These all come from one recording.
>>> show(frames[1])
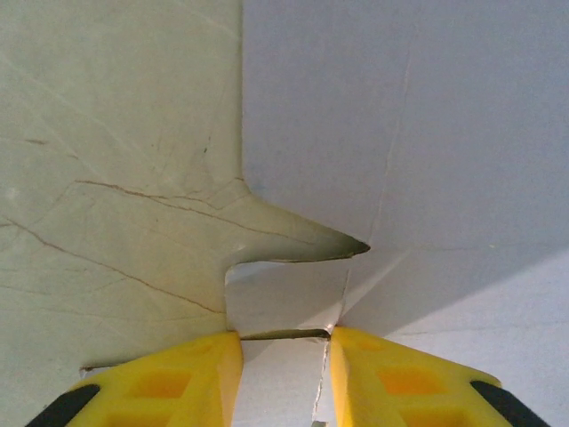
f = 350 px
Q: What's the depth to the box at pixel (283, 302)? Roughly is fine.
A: Approximately 9 cm.
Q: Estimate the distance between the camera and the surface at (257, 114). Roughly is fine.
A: Approximately 6 cm.
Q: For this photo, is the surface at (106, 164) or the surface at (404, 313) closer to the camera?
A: The surface at (106, 164).
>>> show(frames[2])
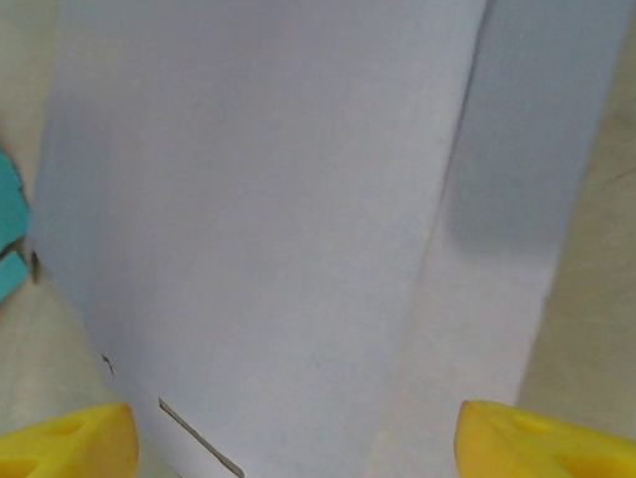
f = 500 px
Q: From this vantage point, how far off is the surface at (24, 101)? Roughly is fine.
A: Approximately 39 cm.
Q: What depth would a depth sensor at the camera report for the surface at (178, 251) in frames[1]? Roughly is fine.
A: Approximately 7 cm.
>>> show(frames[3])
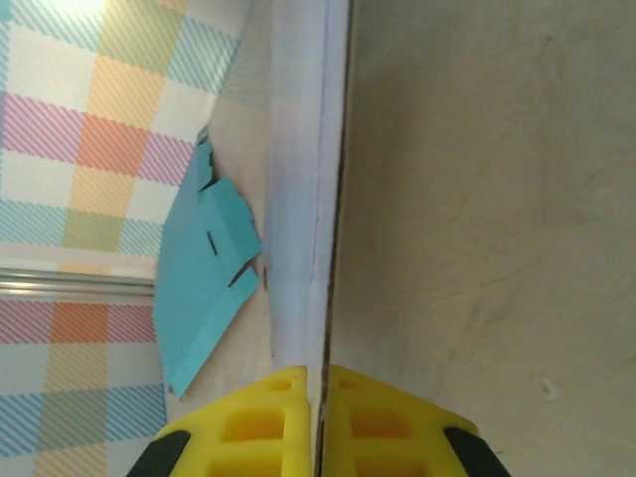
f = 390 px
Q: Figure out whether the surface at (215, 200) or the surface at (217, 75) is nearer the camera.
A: The surface at (215, 200).
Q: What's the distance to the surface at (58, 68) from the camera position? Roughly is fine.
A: Approximately 50 cm.
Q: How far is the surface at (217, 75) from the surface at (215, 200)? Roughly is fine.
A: Approximately 22 cm.
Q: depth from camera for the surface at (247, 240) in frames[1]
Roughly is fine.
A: Approximately 8 cm.
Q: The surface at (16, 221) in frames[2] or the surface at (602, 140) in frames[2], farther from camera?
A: The surface at (16, 221) in frames[2].
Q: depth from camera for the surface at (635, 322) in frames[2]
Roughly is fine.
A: Approximately 17 cm.
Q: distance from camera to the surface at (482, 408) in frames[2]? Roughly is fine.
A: Approximately 9 cm.
